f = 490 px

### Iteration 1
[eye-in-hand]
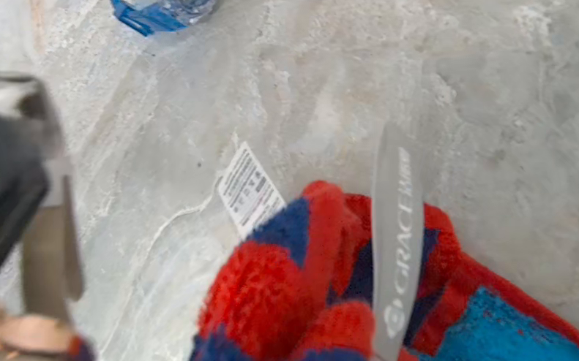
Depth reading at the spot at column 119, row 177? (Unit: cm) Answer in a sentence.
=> From the viewpoint of this photo, the spot at column 119, row 177 is 31.0 cm away.

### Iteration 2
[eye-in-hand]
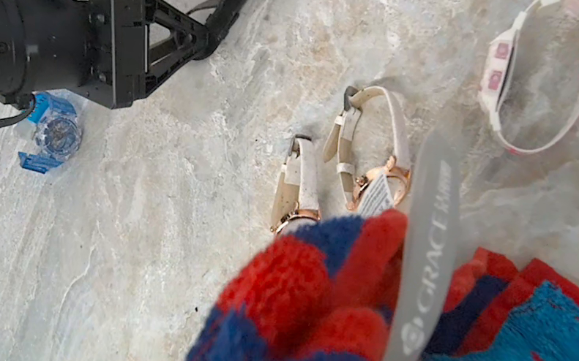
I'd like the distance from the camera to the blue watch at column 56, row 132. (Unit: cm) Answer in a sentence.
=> From the viewpoint of this photo, the blue watch at column 56, row 132 is 42.9 cm away.
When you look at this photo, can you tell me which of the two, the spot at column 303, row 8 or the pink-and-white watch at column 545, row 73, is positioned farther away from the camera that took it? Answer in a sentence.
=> In this photo, of the spot at column 303, row 8 and the pink-and-white watch at column 545, row 73, the more distant one is the spot at column 303, row 8.
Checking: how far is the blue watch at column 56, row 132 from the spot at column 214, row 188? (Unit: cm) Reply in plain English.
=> Straight-line distance, the blue watch at column 56, row 132 to the spot at column 214, row 188: 17.7 cm.
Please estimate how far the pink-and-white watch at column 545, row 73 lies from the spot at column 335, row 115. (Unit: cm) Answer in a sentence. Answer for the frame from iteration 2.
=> Measured in 3D, the distance from the pink-and-white watch at column 545, row 73 to the spot at column 335, row 115 is 11.5 cm.
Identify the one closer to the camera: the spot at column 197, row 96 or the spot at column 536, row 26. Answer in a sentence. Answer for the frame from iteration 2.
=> Out of the spot at column 197, row 96 and the spot at column 536, row 26, closest to the camera is the spot at column 536, row 26.
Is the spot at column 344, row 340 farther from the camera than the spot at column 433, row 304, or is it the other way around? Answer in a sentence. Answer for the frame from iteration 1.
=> Of the pair the spot at column 344, row 340 and the spot at column 433, row 304, the one farther out is the spot at column 433, row 304.
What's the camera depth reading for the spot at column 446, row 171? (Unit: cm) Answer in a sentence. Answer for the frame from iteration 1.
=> Seen from the camera, the spot at column 446, row 171 lies at a depth of 20.8 cm.
